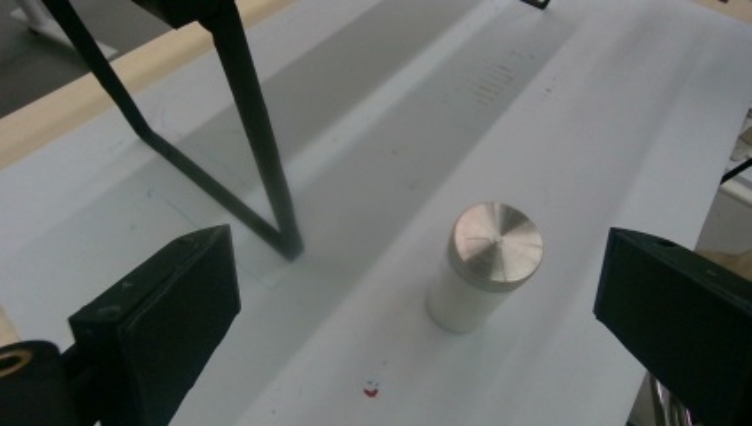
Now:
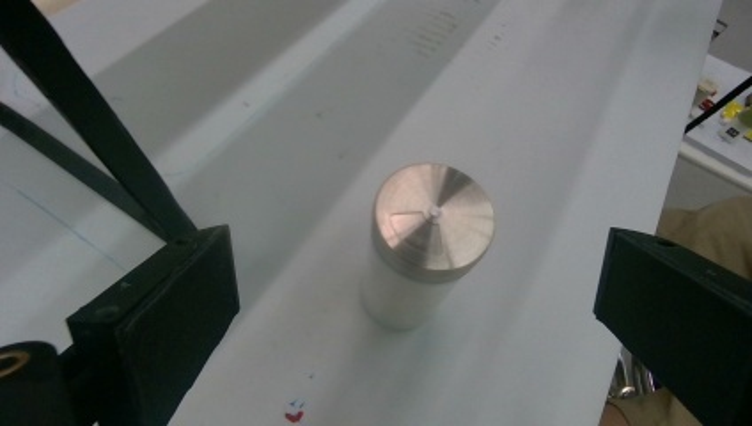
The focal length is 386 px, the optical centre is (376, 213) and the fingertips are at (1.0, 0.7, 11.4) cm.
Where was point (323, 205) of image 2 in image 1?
[397, 225]
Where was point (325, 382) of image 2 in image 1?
[396, 368]
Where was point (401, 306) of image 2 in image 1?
[460, 307]
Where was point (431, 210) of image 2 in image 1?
[496, 238]
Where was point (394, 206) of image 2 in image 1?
[468, 233]
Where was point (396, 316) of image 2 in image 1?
[456, 318]
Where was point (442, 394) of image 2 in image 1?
[490, 389]
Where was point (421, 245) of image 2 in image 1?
[486, 262]
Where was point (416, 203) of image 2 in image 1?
[485, 232]
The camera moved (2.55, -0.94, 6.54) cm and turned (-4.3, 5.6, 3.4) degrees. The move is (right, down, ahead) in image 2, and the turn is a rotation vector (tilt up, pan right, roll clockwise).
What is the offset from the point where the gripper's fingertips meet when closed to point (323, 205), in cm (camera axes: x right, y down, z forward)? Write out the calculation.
In image 1: (397, 225)
Lens distortion: small
Without the rotation = (397, 225) rotated by (4.3, -5.6, -3.4) degrees = (359, 196)
Shift in x = 359 - 323 = 36 px
Pixels from centre = 359 - 376 = -17 px
Depth = (focal length * move right - pixels from centre * move ahead) / shift = (386 * 2.55 - (-17) * 6.54) / 36 = (984.3 - (-111.18)) / 36 = 1095.48 / 36 = 30.4 cm
Right of the camera = (x - centre x) * depth / focal length = (323 - 376) * 30.4 / 386 = -4.2 cm
Down from the camera = (y - centre y) * depth / focal length = (205 - 213) * 30.4 / 386 = -0.6 cm
Offset = (right, down, depth) - fingertips = (-4.2, -0.6, 30.4) - (1.0, 0.7, 11.4) = (-5.2, -1.3, 19.0) cm
Between the fingers? no
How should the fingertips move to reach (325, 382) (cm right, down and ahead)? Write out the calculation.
In image 1: (396, 368)
Lens distortion: small
Without the rotation = (396, 368) rotated by (4.3, -5.6, -3.4) degrees = (366, 335)
Shift in y = 335 - 382 = -47 px
Pixels from centre = 335 - 213 = 122 px
Depth = (focal length * move down - pixels from centre * move ahead) / shift = (386 * (-0.94) - 122 * 6.54) / (-47) = (-362.84 - 797.88) / (-47) = -1160.72 / (-47) = 24.7 cm
Right of the camera = (x - centre x) * depth / focal length = (325 - 376) * 24.7 / 386 = -3.3 cm
Down from the camera = (y - centre y) * depth / focal length = (382 - 213) * 24.7 / 386 = 10.8 cm
Offset = (right, down, depth) - fingertips = (-3.3, 10.8, 24.7) - (1.0, 0.7, 11.4) = (-4.3, 10.1, 13.3) cm
Between the fingers? no
